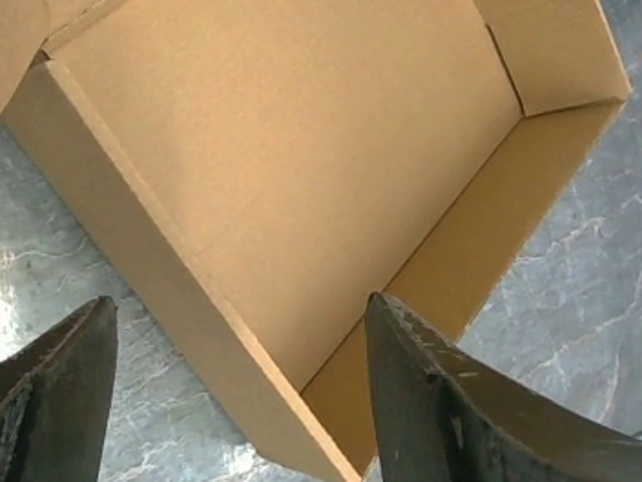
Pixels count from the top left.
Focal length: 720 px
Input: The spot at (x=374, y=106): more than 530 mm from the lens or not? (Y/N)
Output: N
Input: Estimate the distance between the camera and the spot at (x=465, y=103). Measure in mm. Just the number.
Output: 396
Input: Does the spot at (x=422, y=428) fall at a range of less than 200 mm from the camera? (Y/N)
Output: Y
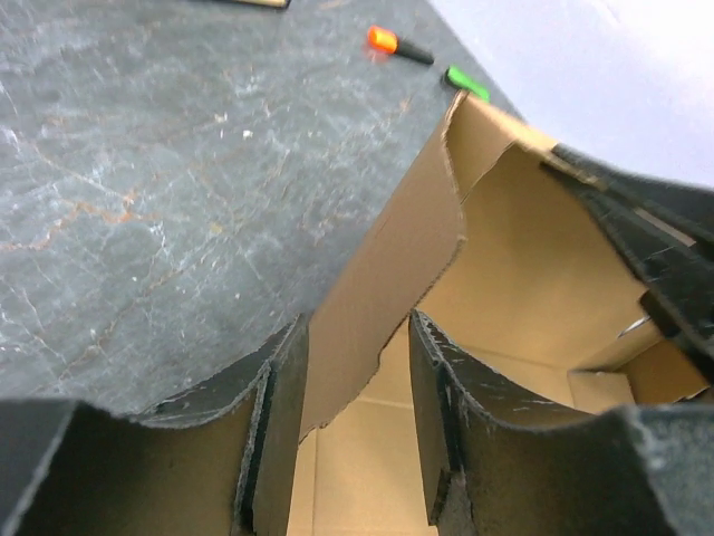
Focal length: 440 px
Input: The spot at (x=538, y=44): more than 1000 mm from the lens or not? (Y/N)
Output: N
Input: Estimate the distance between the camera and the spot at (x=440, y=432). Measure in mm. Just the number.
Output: 88
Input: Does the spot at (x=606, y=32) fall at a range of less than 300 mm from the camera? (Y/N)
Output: N
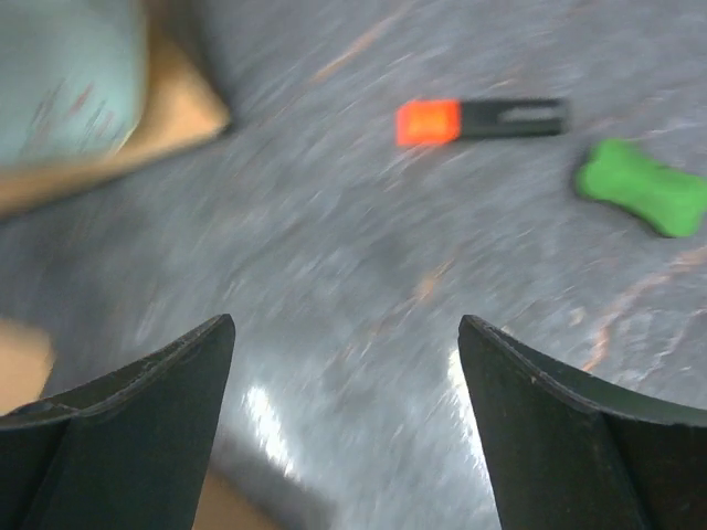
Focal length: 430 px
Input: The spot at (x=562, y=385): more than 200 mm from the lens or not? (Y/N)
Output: N
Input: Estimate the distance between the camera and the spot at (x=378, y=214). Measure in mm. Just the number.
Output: 293
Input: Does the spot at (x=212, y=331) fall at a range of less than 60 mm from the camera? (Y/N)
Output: N
